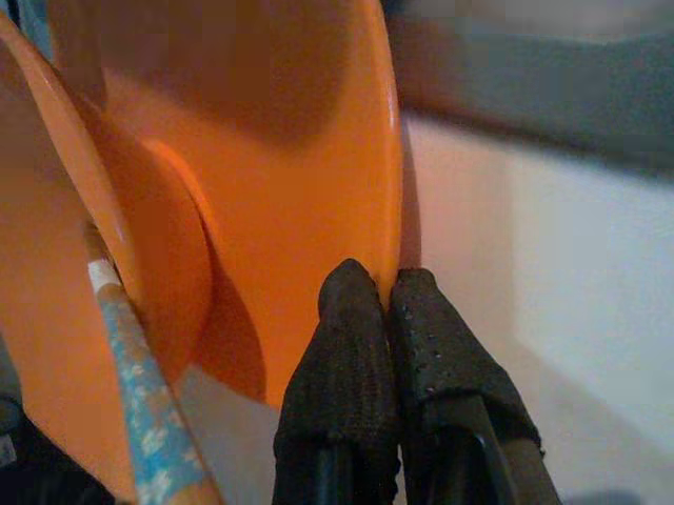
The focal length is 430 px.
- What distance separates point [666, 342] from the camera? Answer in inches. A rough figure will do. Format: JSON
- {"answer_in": 3}
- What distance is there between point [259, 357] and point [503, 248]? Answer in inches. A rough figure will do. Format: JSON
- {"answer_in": 3}
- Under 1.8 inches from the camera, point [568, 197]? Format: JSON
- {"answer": false}
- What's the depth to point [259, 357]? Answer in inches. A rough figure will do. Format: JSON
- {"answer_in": 6}
